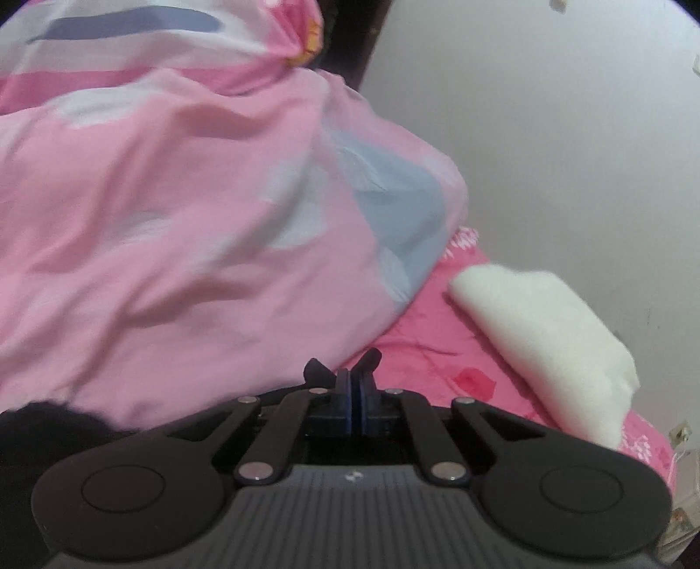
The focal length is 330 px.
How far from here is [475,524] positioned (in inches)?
1.72

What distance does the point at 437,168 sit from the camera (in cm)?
38.0

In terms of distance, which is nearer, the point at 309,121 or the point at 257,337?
the point at 257,337

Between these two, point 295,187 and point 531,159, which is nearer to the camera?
point 295,187

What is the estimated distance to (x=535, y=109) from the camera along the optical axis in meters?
0.95

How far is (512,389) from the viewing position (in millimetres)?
305

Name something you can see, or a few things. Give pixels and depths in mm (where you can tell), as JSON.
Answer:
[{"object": "black garment", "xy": [319, 369]}, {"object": "pale wall", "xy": [546, 131], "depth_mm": 948}, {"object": "pink quilt", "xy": [174, 218], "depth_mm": 191}]

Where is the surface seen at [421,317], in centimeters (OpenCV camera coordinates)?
(7.4, 2.0, 34.0)

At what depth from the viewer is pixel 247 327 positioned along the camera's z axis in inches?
8.47

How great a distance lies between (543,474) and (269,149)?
25.1 cm

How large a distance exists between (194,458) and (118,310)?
151 millimetres

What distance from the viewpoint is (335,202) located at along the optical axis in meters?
0.28

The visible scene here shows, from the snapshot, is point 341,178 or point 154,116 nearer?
point 154,116

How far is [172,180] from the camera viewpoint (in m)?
0.20

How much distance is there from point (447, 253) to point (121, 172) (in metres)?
0.37

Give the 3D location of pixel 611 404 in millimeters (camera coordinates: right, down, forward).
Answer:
(272, 110, 248)

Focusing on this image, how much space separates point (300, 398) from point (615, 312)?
4.296 feet

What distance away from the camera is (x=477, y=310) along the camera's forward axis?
35.3cm
